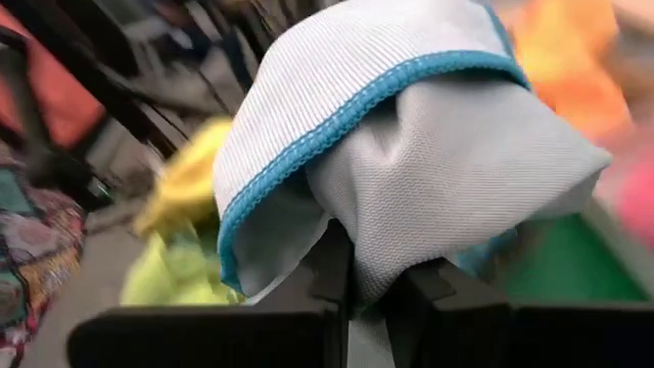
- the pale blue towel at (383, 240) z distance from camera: 7.8 cm
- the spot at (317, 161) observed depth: 9.1 cm
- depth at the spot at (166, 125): 62.8 cm
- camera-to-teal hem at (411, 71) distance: 8.1 cm
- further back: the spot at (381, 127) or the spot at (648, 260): The spot at (648, 260)
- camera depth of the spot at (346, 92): 8.7 cm
